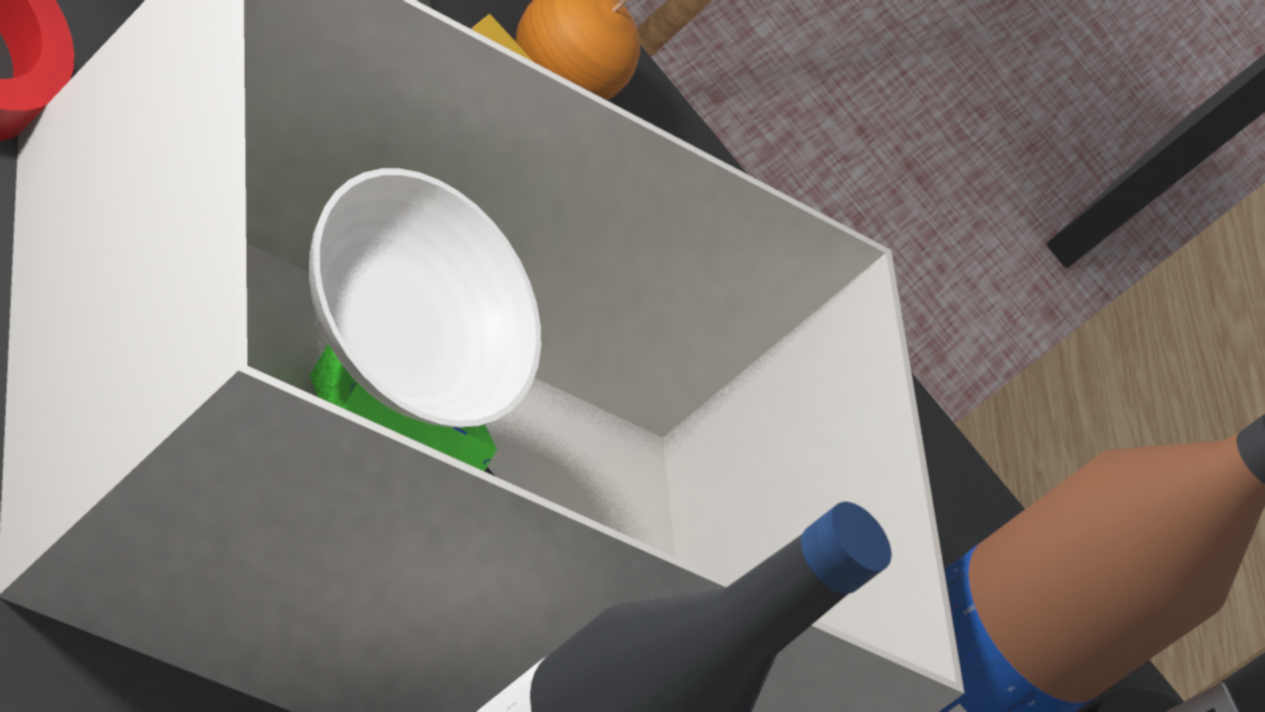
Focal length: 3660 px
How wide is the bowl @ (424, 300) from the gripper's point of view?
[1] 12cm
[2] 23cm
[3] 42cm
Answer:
[1]
